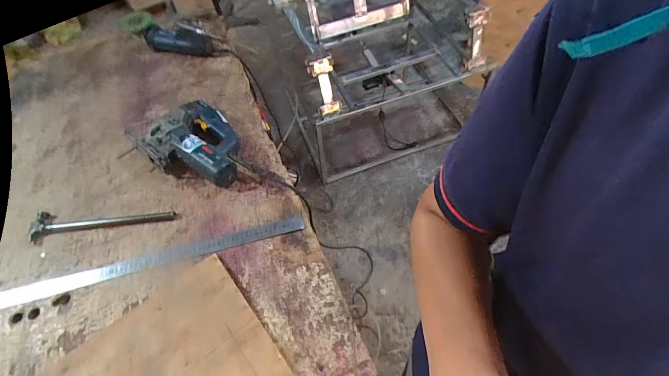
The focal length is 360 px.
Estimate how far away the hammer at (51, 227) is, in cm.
77.0
